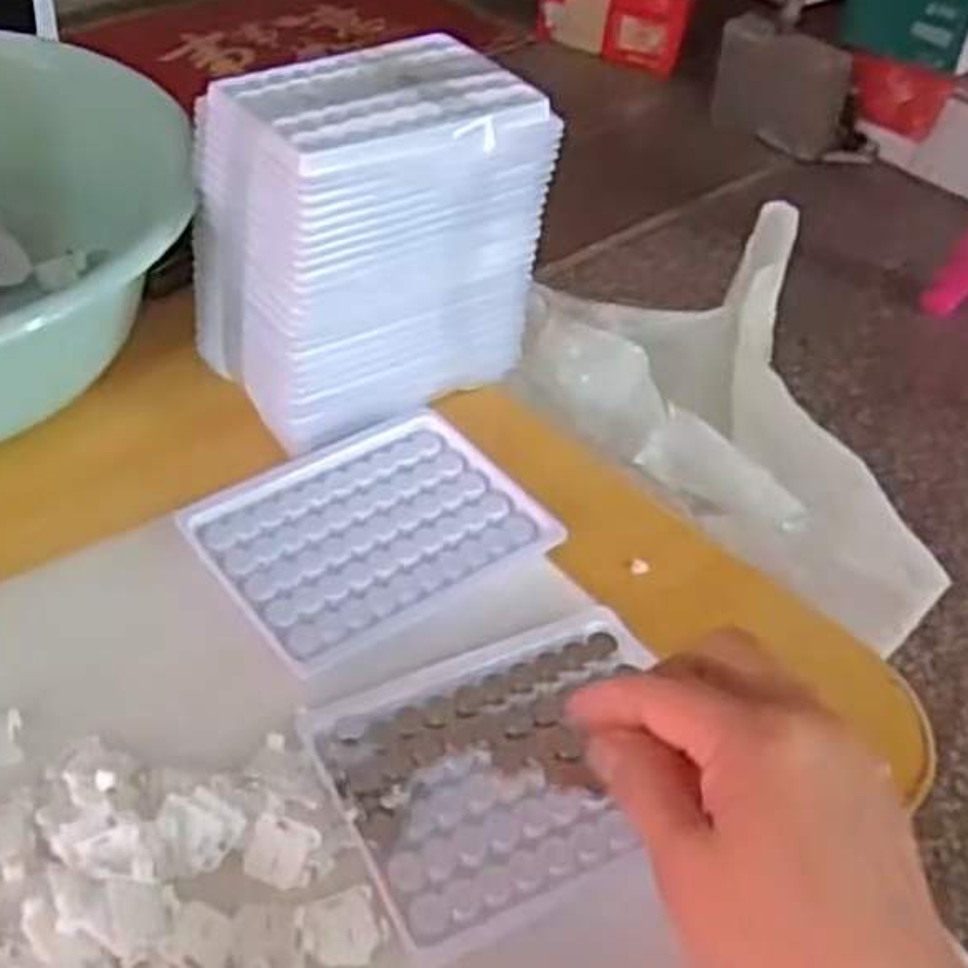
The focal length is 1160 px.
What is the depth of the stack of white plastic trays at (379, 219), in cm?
52.4
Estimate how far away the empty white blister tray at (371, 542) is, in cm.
47.2
